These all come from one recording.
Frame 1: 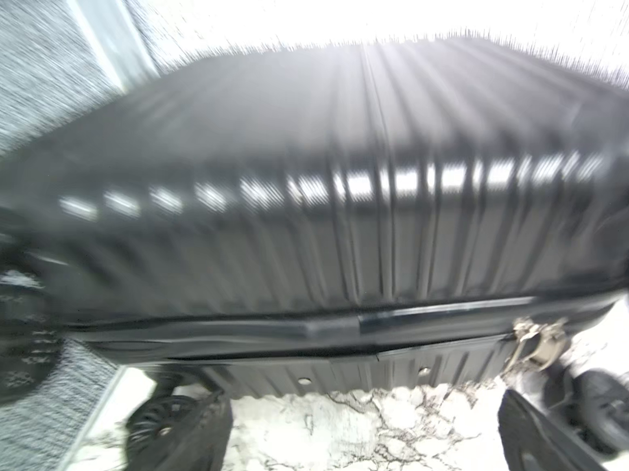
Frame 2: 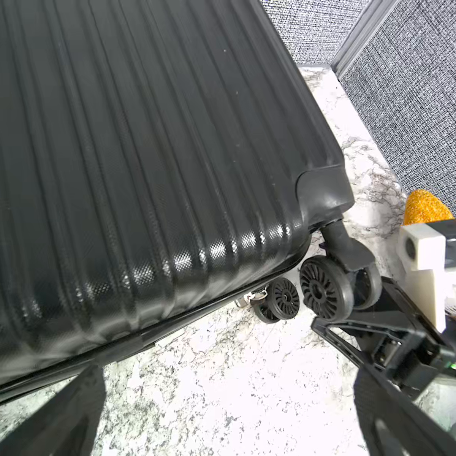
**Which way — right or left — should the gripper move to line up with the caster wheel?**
right

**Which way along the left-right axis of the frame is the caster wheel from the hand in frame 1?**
left

